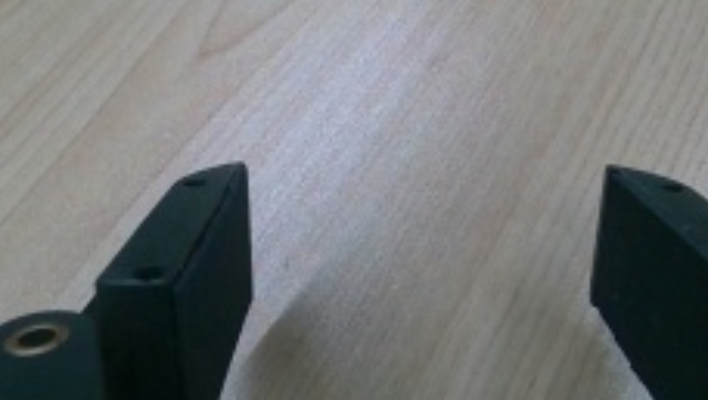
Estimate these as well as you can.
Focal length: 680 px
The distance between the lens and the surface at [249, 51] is 14.3 cm.
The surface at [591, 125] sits 13.0 cm from the camera.
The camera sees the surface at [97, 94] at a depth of 14.0 cm.
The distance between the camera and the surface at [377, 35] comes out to 14.3 cm.
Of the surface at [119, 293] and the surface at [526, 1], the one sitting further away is the surface at [526, 1].
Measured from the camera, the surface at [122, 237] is 12.4 cm away.
